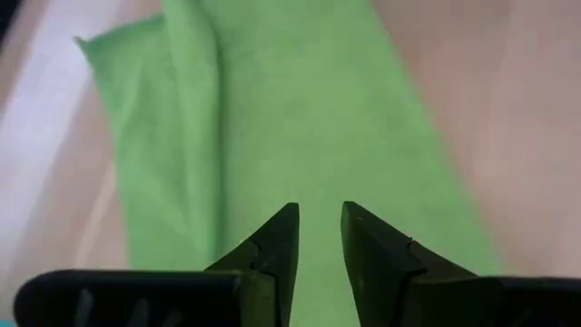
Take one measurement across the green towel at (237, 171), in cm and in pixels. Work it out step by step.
Physical span: about 20.3 cm
Edge pixels: (125, 213), (421, 103)
Span in the image = sqrt((421 - 125)^2 + (213 - 103)^2) = 316 px
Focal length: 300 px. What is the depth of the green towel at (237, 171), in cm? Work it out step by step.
Depth = focal length * physical span / span in the image = 300 * 20.3 / 316 = 19.3 cm
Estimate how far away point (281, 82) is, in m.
0.192
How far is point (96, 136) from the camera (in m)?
0.212
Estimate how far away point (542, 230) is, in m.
0.151
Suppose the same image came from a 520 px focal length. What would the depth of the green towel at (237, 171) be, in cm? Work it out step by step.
Depth = focal length * physical span / span in the image = 520 * 20.3 / 316 = 33.4 cm
